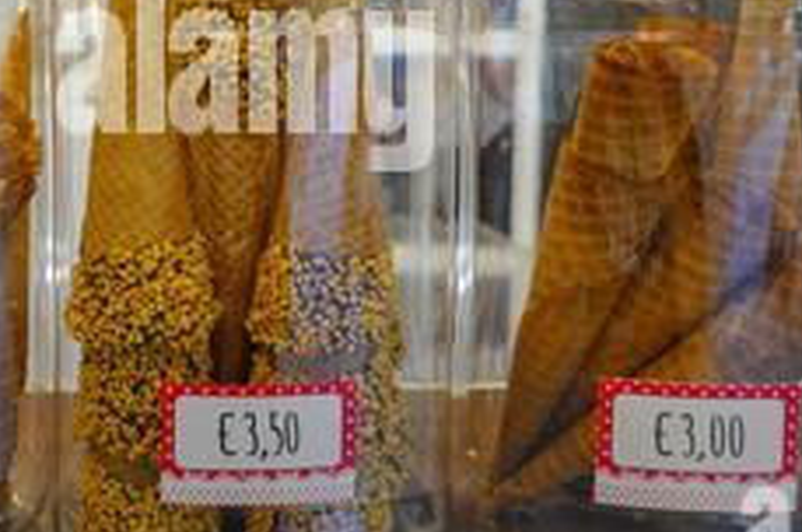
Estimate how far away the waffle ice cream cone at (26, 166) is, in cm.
65.8
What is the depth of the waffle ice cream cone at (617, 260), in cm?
62.0
